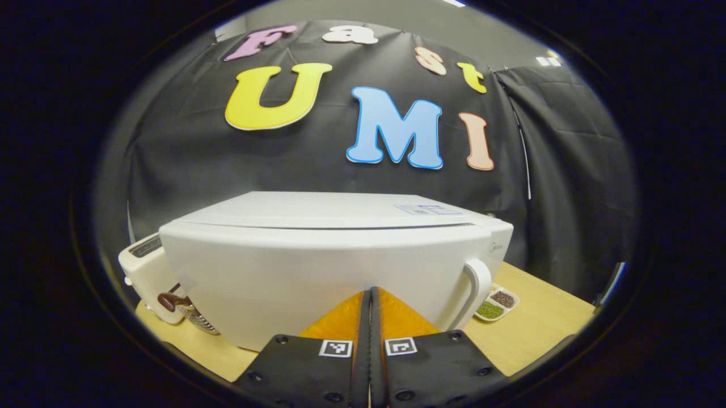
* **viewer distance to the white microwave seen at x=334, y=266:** 13.0 cm
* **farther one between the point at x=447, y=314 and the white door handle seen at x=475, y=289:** the point at x=447, y=314
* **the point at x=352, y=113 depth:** 50.3 cm
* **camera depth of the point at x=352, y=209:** 23.0 cm
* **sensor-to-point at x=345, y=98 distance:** 48.7 cm
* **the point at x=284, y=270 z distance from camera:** 12.2 cm
